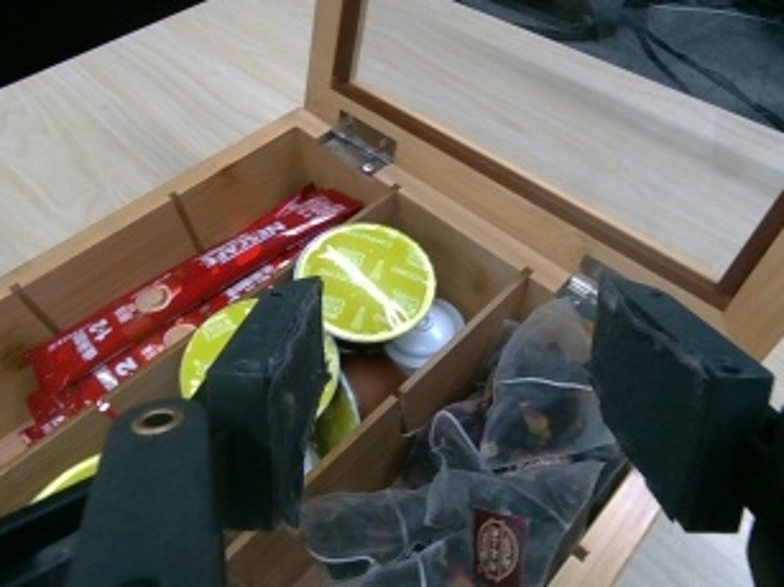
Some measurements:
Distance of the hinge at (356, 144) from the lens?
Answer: ~0.260 m
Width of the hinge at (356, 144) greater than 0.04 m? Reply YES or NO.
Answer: NO
